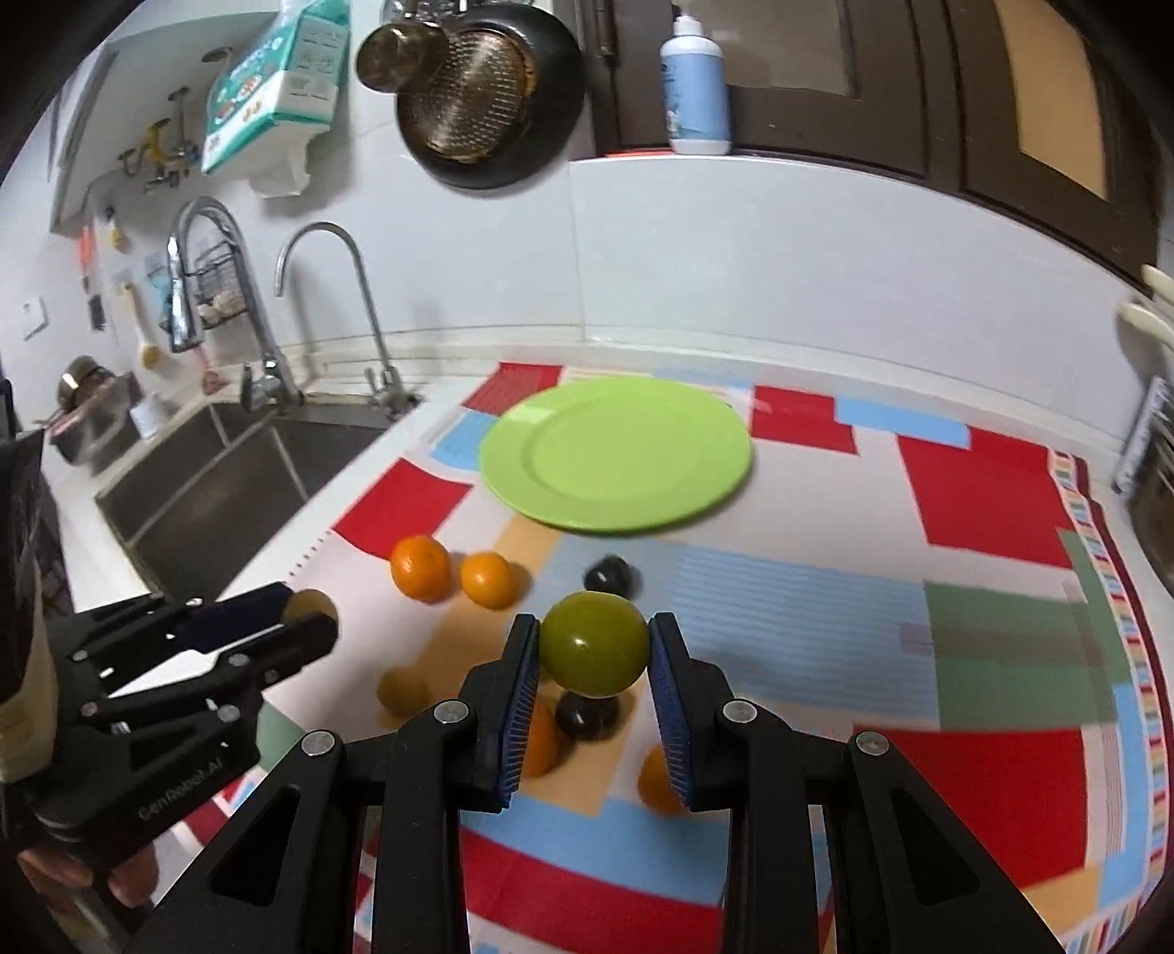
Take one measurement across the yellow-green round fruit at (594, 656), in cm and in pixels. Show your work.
Actual size ≈ 2.7 cm
Endpoints: (594, 591), (594, 697)
Size in pixels = 697 - 591 = 106 px
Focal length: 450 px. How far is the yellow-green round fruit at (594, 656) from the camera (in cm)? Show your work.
Distance = focal length × actual size / size in pixels = 450 × 2.7 / 106 = 11.5 cm
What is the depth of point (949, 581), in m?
0.233
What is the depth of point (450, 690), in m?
0.217
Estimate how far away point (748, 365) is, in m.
0.413
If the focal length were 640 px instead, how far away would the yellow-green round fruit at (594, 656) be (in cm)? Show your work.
Distance = focal length × actual size / size in pixels = 640 × 2.7 / 106 = 16.3 cm
